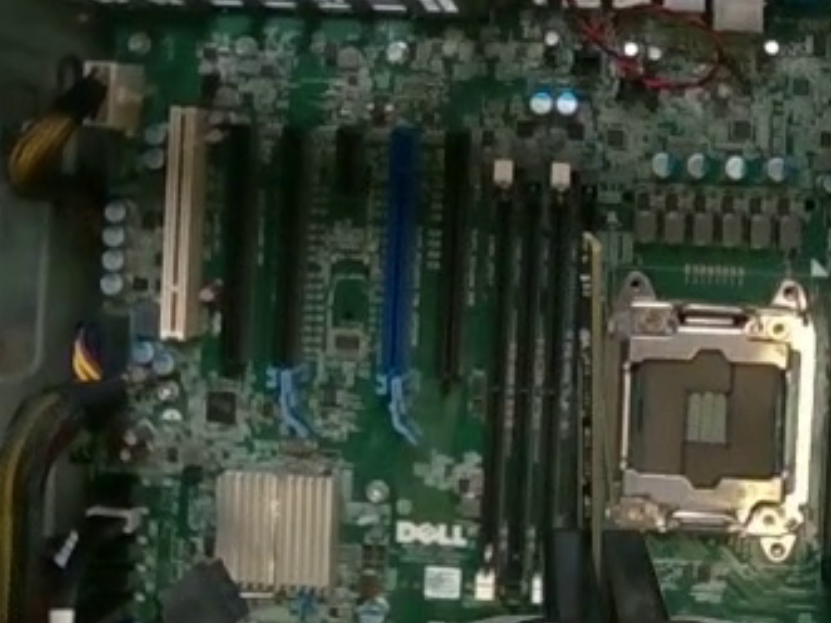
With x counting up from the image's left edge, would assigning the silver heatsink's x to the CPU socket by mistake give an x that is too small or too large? too small
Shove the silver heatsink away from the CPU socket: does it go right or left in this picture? left
